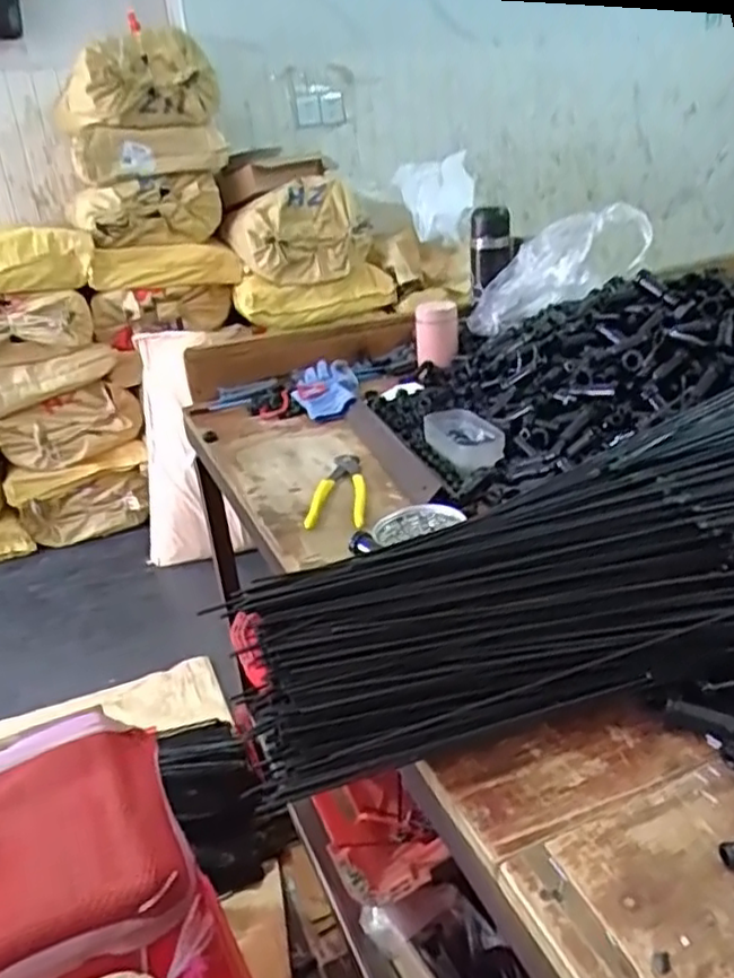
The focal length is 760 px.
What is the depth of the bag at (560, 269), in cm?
112.7
